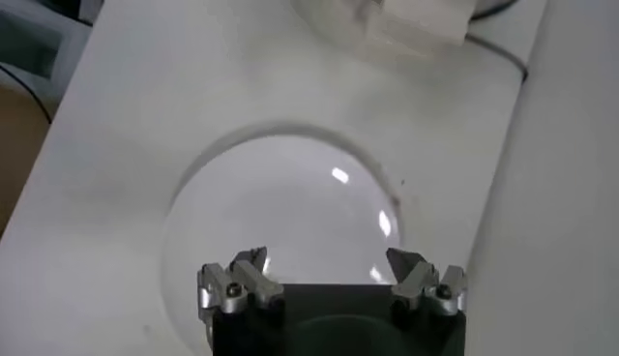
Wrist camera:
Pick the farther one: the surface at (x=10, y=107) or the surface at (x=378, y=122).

the surface at (x=10, y=107)

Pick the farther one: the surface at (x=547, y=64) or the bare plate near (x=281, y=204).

the surface at (x=547, y=64)

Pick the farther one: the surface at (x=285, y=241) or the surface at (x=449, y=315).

the surface at (x=285, y=241)

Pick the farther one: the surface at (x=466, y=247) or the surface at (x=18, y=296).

the surface at (x=466, y=247)

